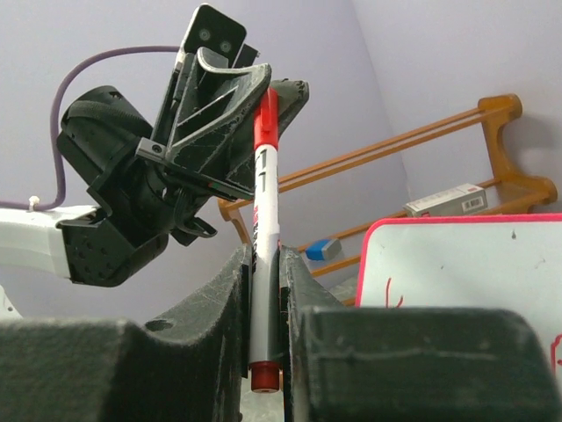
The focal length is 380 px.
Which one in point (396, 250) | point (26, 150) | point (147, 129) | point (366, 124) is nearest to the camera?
point (147, 129)

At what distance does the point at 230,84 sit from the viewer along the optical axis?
0.709 feet

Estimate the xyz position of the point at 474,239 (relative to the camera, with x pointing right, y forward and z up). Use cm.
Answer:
(15.7, 30.5, -2.3)

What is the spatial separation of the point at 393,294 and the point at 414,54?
23.74 inches

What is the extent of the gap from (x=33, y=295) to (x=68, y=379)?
79.8 centimetres

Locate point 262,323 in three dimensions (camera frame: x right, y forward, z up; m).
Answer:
(-0.006, 0.114, -0.034)

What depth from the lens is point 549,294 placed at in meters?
0.256

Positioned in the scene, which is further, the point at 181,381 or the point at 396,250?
the point at 396,250

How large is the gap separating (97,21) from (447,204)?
0.771 meters

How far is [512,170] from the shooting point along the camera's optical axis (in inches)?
25.43

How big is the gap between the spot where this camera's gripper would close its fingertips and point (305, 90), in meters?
0.084

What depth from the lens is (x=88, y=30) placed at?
781 millimetres

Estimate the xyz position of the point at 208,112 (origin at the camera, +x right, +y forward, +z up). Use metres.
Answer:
(-0.040, 0.213, 0.055)

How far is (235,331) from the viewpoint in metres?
0.090

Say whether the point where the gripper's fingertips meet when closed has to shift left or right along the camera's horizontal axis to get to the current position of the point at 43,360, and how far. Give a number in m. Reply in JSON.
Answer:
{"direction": "left", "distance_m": 0.017}

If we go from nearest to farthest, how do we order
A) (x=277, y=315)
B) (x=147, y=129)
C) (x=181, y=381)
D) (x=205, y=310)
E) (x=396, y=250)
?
1. (x=181, y=381)
2. (x=205, y=310)
3. (x=277, y=315)
4. (x=147, y=129)
5. (x=396, y=250)

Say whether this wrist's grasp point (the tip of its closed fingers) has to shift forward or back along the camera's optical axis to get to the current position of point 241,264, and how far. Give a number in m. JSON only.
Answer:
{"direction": "back", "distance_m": 0.025}

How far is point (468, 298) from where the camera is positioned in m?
0.297

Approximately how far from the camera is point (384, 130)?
36.59 inches

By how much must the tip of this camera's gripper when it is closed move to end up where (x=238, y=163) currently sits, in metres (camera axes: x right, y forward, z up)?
(-0.021, 0.073, 0.045)

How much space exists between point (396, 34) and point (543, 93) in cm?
33.5

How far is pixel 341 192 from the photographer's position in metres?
0.895

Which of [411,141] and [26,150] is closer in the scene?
[411,141]

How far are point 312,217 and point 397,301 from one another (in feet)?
1.746

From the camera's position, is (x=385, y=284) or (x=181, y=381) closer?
(x=181, y=381)

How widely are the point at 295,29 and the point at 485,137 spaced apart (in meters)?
0.455

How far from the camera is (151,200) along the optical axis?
297 mm
